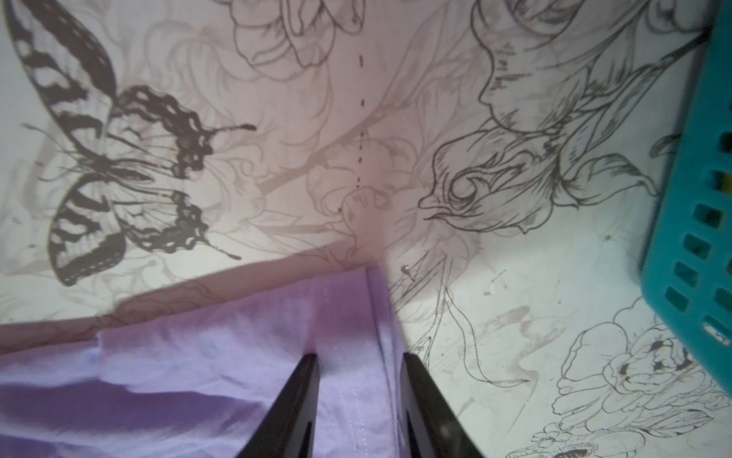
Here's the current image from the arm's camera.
point (x=469, y=139) depth value = 8.7 centimeters.
farthest of point (x=236, y=94) and point (x=444, y=374) = Point (x=444, y=374).
point (x=188, y=167) distance from lens = 8.3 centimeters.
distant one of point (x=533, y=161), point (x=594, y=419) = Point (x=594, y=419).
viewer distance to point (x=254, y=159) = 8.4 centimeters.
